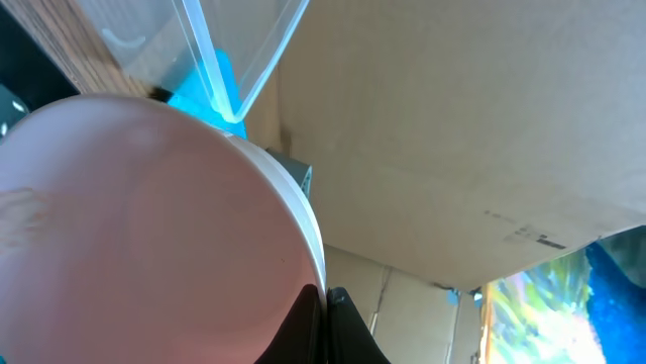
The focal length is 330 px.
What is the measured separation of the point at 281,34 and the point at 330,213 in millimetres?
837

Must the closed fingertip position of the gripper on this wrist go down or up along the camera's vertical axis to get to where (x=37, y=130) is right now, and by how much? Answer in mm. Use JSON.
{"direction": "up", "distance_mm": 50}

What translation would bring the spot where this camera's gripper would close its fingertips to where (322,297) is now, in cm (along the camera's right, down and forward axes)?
(0.1, -0.5, -1.4)

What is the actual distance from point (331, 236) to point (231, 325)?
1.136 m

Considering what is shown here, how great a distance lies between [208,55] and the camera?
18.5 cm

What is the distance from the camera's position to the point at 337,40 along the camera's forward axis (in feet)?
1.713

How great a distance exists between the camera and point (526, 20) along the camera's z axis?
0.410 m

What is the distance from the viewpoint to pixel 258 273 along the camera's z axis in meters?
0.132

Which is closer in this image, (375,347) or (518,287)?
(375,347)

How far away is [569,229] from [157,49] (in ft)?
2.832

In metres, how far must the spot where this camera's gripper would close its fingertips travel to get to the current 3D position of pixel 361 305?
1.265

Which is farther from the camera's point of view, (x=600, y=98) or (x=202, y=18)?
(x=600, y=98)

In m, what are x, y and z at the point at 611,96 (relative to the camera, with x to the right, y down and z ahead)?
(0.403, -0.121, 0.455)

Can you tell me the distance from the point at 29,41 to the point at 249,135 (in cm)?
43.6

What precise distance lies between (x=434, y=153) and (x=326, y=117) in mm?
235

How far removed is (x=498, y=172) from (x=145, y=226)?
675 millimetres

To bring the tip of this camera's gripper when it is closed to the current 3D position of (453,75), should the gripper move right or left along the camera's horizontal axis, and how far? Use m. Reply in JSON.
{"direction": "right", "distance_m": 0.202}

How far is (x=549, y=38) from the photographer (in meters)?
0.418

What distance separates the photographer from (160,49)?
0.287 m

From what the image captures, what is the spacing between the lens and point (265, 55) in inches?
11.27

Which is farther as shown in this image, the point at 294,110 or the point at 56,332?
the point at 294,110

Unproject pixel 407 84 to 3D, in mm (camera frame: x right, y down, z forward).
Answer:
(140, -165, 549)

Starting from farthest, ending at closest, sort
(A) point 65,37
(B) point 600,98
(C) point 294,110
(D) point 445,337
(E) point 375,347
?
(D) point 445,337, (C) point 294,110, (B) point 600,98, (A) point 65,37, (E) point 375,347

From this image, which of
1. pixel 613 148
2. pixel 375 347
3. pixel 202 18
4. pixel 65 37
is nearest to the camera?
pixel 375 347

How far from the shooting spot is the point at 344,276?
1.308 m

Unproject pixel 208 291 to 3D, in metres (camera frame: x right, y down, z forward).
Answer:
(-0.049, 0.046, 0.138)

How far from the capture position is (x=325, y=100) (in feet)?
2.121
